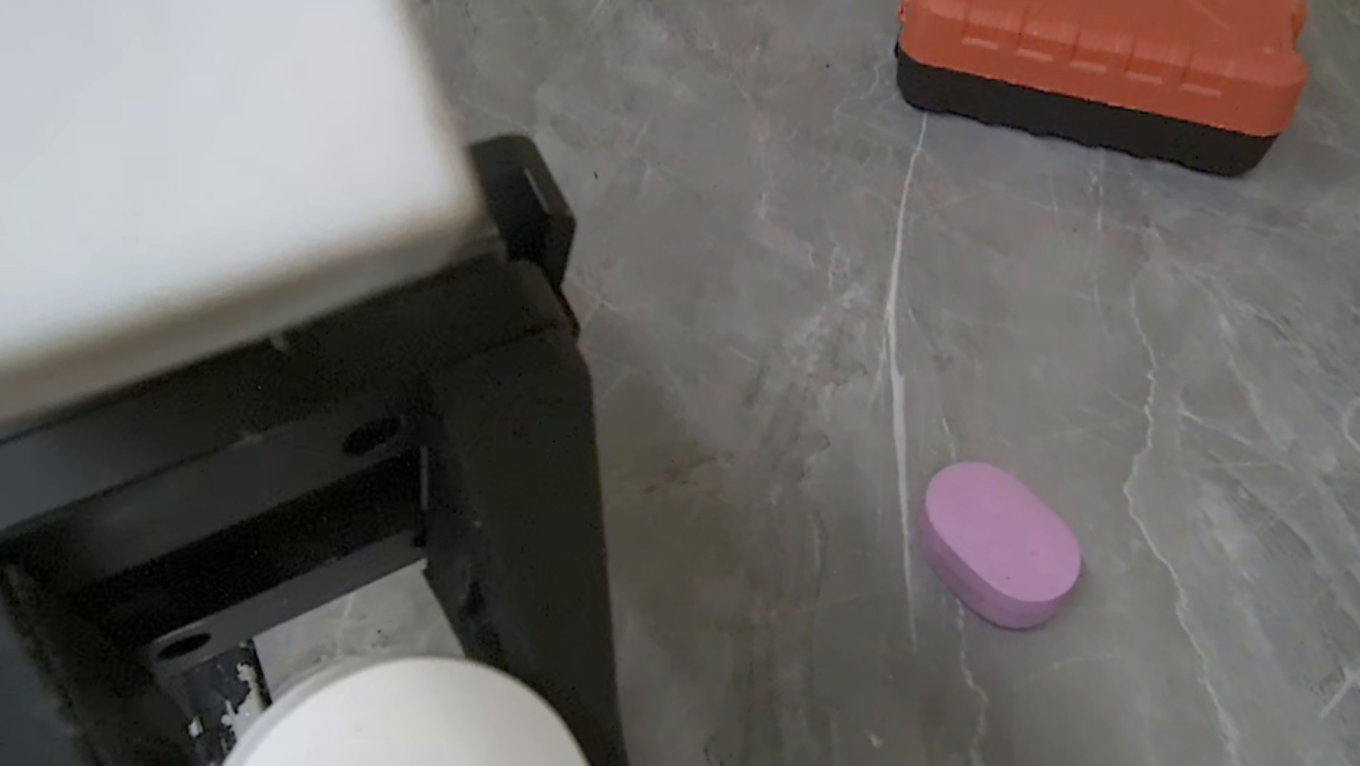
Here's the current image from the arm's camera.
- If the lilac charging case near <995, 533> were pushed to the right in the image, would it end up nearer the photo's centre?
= no
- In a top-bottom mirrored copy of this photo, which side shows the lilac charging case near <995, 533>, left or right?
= right
